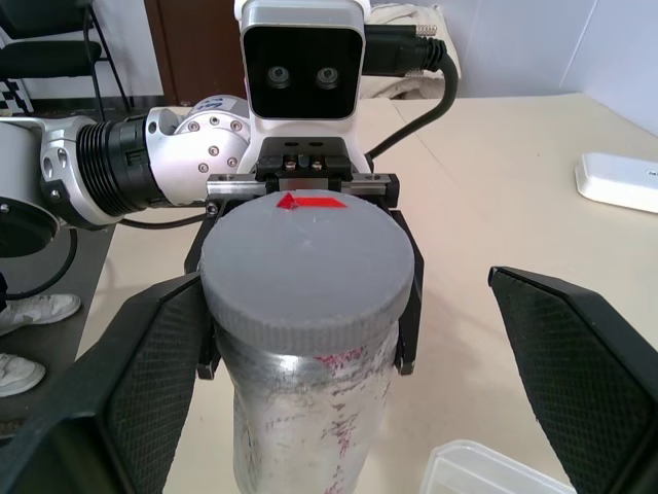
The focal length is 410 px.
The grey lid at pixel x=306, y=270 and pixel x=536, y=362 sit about 51 mm from each other.
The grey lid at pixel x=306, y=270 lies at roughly 85 mm from the camera.
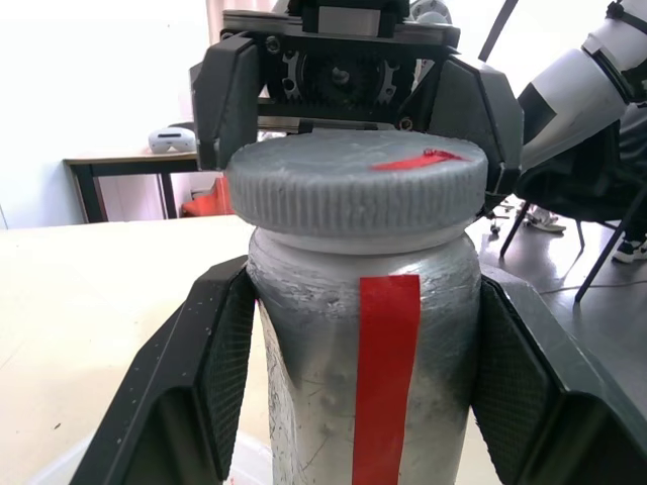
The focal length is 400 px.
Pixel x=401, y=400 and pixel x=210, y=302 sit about 41 mm from each other.
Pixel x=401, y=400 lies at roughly 74 mm from the camera.
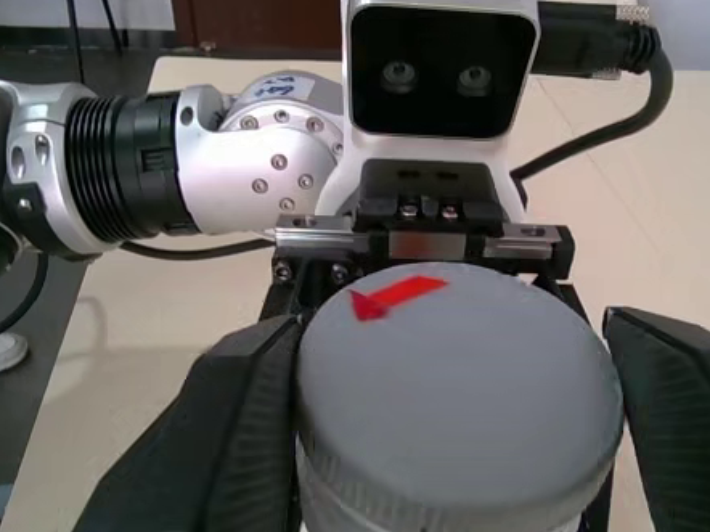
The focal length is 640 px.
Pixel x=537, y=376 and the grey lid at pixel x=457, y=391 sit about 13 mm from each other.
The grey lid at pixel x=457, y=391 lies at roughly 88 mm from the camera.
